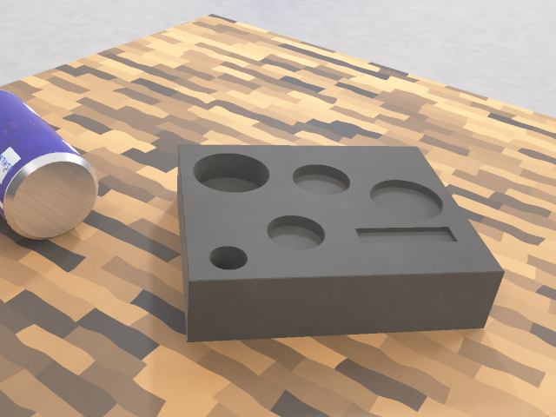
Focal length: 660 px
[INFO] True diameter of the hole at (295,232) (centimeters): 4
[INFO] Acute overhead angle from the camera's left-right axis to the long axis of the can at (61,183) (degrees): 50
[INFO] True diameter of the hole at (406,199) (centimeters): 5
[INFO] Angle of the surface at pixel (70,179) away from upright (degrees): 0
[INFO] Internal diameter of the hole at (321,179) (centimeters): 4
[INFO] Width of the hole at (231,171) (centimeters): 5
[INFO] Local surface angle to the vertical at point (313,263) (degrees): 90
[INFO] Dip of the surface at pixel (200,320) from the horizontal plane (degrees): 90
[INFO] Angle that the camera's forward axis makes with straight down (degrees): 57
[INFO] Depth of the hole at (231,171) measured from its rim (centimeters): 2
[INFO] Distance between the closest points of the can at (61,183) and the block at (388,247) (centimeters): 6
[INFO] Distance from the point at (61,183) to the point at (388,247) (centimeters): 22
